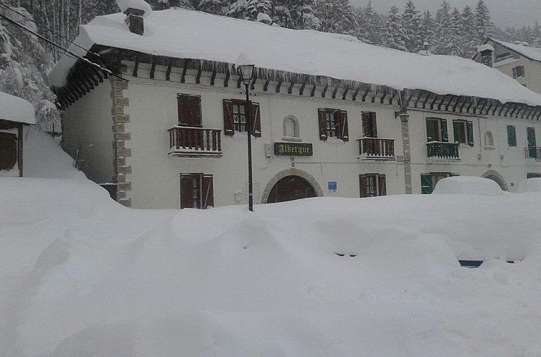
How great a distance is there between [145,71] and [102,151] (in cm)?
309

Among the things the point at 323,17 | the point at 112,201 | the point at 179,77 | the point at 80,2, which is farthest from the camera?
the point at 323,17

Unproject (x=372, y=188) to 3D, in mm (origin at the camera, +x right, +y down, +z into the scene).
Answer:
(4221, 433, 18156)

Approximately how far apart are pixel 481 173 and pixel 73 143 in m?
19.0

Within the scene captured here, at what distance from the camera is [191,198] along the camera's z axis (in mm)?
14156

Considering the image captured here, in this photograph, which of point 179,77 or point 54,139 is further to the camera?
point 54,139

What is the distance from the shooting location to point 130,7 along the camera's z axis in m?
14.1

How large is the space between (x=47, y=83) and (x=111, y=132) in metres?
6.32

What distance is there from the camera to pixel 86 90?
1612 cm

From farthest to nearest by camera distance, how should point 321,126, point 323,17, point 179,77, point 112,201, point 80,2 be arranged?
point 323,17, point 80,2, point 321,126, point 179,77, point 112,201

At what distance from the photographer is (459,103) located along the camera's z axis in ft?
67.7

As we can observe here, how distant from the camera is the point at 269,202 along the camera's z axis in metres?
15.8

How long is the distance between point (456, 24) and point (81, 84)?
4469 centimetres

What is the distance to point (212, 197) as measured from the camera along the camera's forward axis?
14438 mm

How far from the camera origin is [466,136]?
21172 millimetres

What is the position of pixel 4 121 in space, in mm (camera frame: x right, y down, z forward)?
(-7414, -1591, 12180)

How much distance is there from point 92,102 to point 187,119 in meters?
4.02

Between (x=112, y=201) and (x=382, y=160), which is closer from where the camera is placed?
(x=112, y=201)

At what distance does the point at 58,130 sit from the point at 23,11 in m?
6.10

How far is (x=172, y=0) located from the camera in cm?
2680

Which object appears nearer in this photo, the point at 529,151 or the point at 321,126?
the point at 321,126

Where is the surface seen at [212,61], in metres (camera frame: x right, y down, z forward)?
(-1.89, -3.79, 14.09)

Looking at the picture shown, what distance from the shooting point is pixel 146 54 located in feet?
42.7
